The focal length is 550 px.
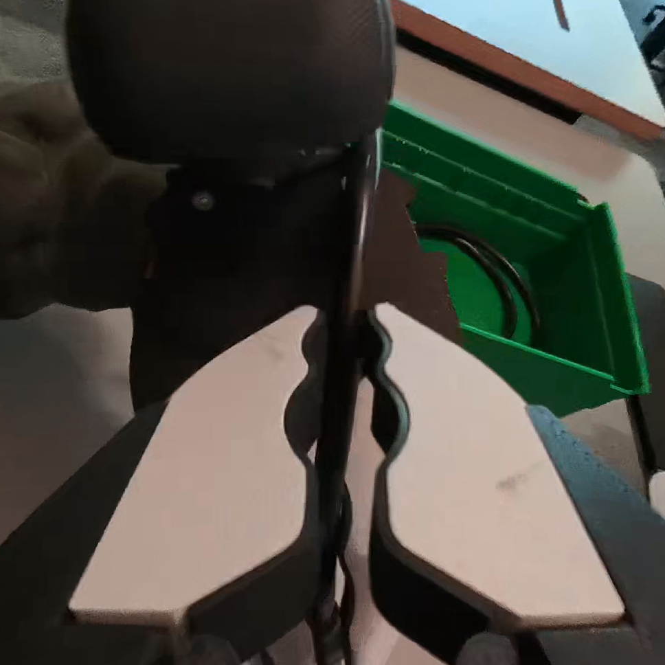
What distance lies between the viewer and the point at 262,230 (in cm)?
15.0

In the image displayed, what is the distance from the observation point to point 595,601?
0.207ft

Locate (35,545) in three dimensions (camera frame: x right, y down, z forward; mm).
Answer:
(-38, 27, 71)

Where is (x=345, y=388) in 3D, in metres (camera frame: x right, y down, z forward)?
(0.003, 0.015, 0.140)

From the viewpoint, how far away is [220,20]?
0.226 ft

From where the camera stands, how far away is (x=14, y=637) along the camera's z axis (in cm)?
6.1

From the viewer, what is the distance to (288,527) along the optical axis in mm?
73

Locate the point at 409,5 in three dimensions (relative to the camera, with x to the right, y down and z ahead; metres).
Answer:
(0.099, -0.413, 0.710)

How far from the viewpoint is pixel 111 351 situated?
15.04 inches

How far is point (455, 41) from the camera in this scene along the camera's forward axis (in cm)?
73.9

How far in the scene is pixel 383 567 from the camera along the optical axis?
7.3 cm

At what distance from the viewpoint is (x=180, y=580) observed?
6.7 centimetres
